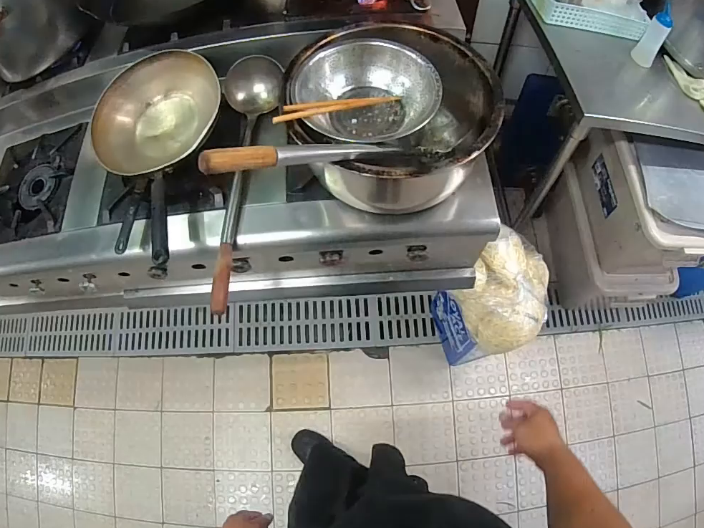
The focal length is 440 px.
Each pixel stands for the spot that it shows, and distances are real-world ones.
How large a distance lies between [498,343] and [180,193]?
2.642 ft

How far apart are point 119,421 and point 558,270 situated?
5.743ft

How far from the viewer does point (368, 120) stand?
28.51 inches

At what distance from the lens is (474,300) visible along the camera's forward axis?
105.6cm

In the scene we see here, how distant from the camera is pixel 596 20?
884 millimetres

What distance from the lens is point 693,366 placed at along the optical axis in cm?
137.9

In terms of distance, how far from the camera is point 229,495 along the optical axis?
127.5 cm

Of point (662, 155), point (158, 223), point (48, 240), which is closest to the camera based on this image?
point (158, 223)

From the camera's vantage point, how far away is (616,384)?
4.480ft

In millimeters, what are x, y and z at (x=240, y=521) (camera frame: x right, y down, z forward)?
(-168, 380, 561)

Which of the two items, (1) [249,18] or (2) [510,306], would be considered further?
(2) [510,306]

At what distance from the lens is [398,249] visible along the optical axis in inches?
33.42

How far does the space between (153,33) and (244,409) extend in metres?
1.150

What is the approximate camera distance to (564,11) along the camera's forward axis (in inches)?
34.59

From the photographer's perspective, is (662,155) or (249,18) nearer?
(249,18)

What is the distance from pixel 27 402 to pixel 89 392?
0.346m

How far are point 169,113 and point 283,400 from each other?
3.171 feet

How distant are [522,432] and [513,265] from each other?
0.536 meters

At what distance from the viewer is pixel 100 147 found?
75.1cm

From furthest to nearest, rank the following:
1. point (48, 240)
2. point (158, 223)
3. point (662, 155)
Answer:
1. point (662, 155)
2. point (48, 240)
3. point (158, 223)

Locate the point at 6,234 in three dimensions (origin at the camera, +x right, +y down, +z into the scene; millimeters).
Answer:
(-826, -92, 819)

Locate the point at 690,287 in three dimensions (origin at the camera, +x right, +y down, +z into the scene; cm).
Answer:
(145.2, 6.4, 148.0)
